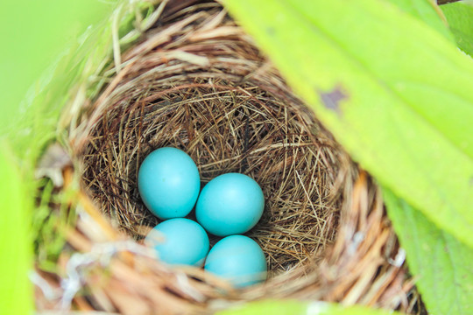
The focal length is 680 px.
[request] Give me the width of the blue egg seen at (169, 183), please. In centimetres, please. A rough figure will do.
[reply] 2 centimetres.
